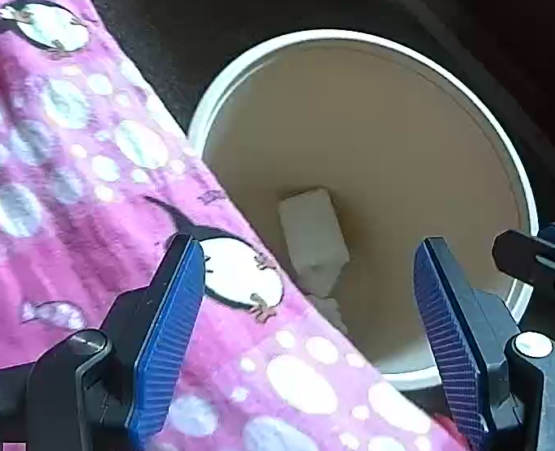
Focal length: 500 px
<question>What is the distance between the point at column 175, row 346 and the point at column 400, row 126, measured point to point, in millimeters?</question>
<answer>about 388 millimeters</answer>
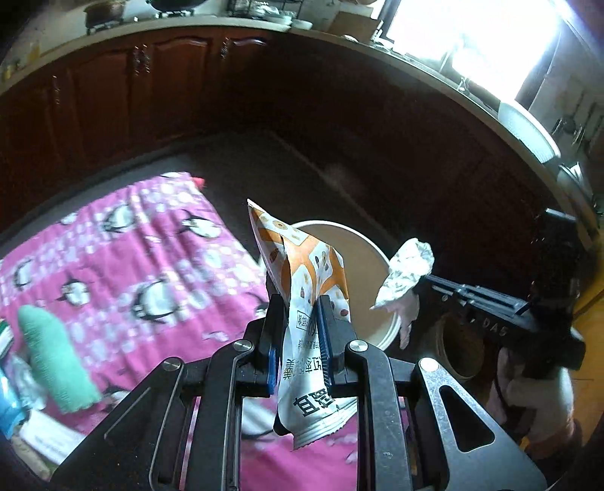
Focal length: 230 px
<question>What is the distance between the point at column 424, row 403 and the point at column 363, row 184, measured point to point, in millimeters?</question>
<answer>about 1132 millimeters</answer>
